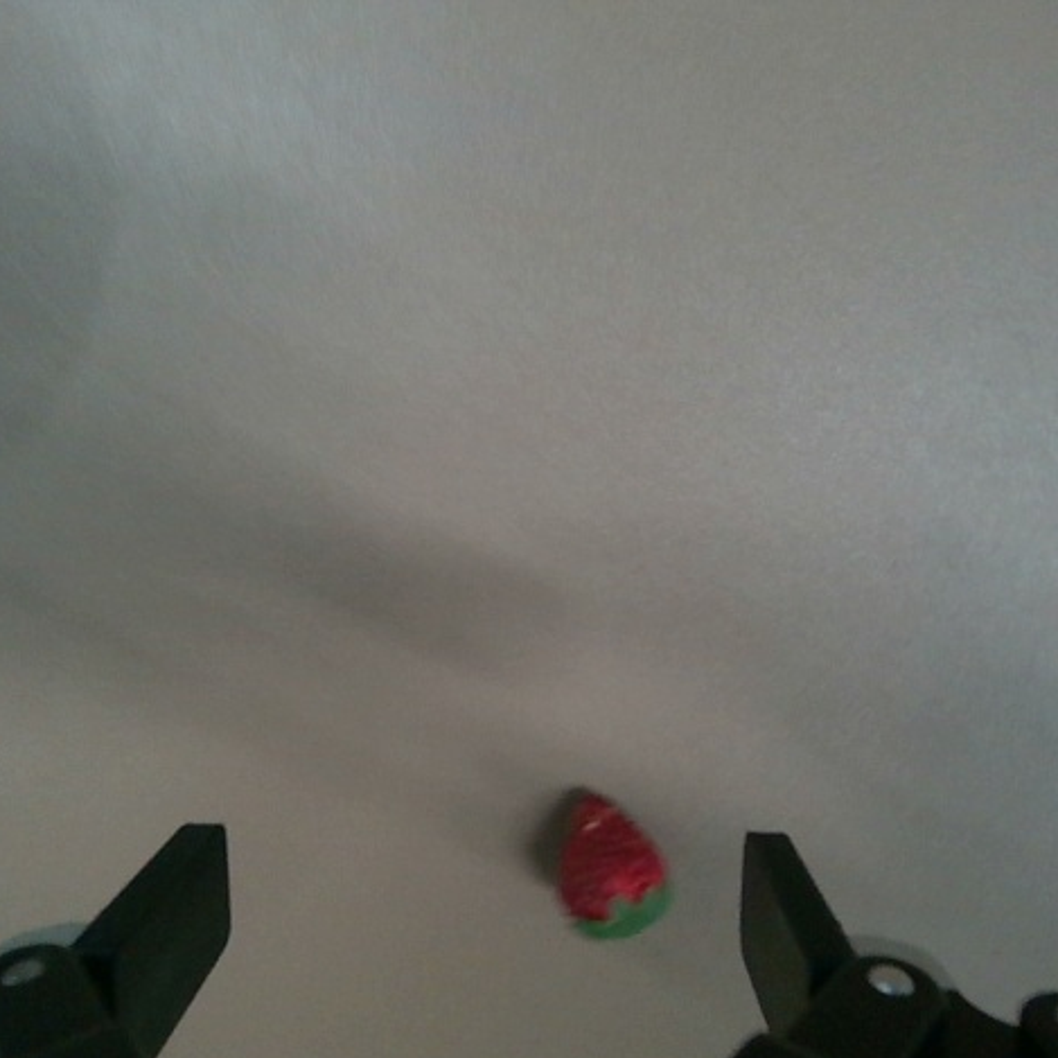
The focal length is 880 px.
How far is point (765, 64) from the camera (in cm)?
20.5
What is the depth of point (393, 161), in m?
0.21
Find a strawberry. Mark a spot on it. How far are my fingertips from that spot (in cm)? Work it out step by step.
Where the fingertips would meet: pixel (486, 881), depth ≈ 16.4 cm
Strawberry: pixel (612, 867), depth ≈ 23.6 cm
Ahead = object depth − fingertip depth = 23.6 − 16.4 = 7.2 cm
Right of the fingertips ≈ 2.9 cm
Down from the fingertips ≈ 2.3 cm
Distance = √(ahead² + right² + down²) = √(7.2² + 2.9² + 2.3²) = 8.1 cm
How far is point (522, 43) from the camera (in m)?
0.21
